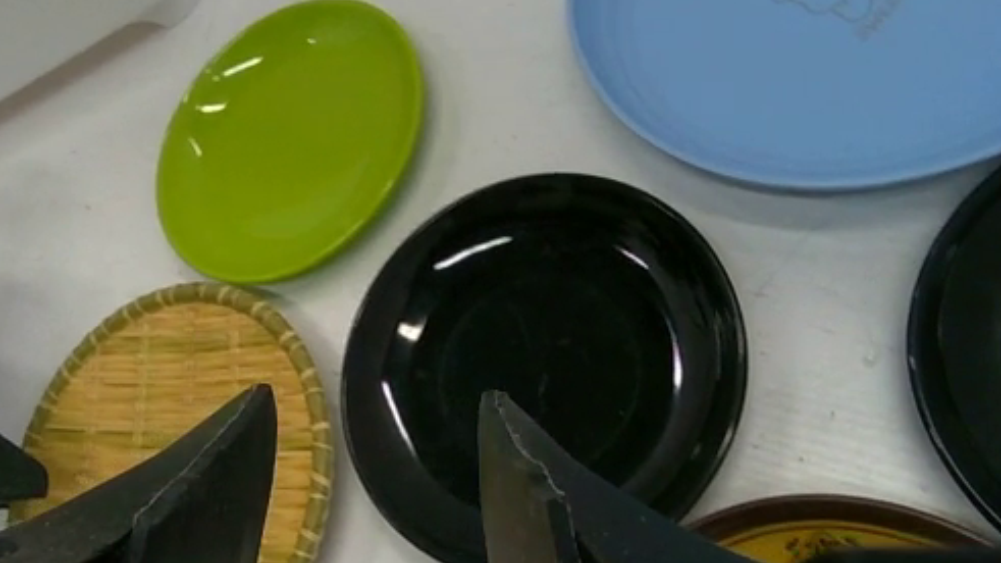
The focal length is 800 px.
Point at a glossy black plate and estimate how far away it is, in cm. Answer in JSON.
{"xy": [985, 309], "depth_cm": 22.9}
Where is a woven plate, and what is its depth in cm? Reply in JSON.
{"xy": [184, 349], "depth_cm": 36.7}
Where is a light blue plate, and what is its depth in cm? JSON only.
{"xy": [818, 3], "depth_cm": 29.5}
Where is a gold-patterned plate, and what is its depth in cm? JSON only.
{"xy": [781, 533], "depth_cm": 23.6}
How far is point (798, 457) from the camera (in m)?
0.25
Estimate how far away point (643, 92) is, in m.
0.32
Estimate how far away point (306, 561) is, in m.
0.30
